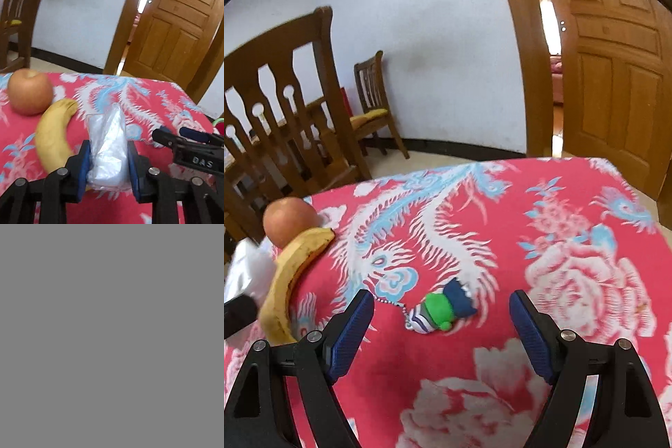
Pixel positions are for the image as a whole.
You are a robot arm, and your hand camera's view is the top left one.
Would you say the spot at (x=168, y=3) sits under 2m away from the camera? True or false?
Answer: True
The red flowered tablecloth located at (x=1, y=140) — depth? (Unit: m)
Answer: About 0.151m
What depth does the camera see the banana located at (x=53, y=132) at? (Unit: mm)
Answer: About 153mm
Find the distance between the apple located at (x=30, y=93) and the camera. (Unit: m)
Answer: About 0.165m
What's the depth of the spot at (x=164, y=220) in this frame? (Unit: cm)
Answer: About 4.3cm
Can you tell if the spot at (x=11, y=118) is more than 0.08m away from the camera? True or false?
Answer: True
